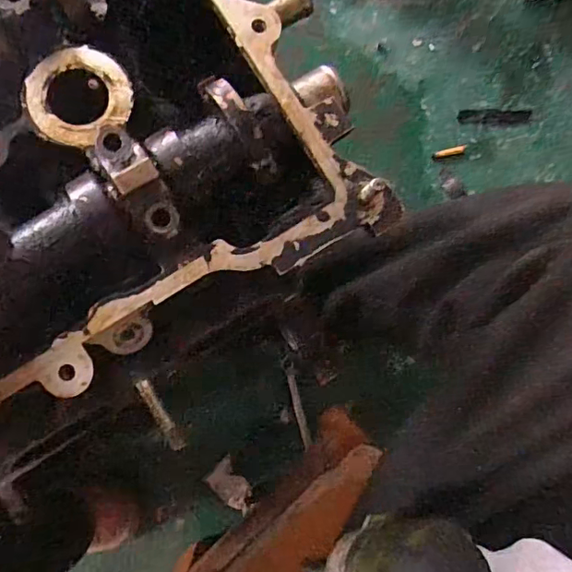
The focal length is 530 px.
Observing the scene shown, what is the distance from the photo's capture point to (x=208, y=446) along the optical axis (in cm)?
74.6

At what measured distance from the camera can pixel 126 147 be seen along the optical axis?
19.7cm

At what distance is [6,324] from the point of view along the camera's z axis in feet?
0.659

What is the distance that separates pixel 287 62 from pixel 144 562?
742 millimetres

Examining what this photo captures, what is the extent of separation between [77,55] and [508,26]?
70.9 centimetres

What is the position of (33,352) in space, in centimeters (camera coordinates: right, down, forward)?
(-9.8, 2.6, 20.7)

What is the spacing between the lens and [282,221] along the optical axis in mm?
222

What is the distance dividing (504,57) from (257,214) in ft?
2.237

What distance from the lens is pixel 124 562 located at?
0.736 m

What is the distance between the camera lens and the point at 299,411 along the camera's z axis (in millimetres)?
739

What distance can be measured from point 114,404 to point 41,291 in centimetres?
54.6

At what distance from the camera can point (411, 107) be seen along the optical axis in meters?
0.755

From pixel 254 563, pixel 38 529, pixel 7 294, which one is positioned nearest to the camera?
pixel 7 294

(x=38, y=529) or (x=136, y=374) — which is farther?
(x=136, y=374)

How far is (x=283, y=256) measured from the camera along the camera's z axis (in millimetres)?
221

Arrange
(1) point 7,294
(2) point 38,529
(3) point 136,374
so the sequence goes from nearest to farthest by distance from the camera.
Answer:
(1) point 7,294, (2) point 38,529, (3) point 136,374

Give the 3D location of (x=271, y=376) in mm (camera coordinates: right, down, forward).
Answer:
(-20, 127, 747)

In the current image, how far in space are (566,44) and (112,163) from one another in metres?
0.775

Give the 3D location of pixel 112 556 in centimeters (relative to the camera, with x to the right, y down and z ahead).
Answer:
(-24.1, 37.5, 73.9)

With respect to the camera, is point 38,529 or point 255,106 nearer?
point 255,106

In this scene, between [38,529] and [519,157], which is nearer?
[38,529]

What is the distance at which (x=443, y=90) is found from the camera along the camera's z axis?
0.755m

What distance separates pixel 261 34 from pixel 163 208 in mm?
91
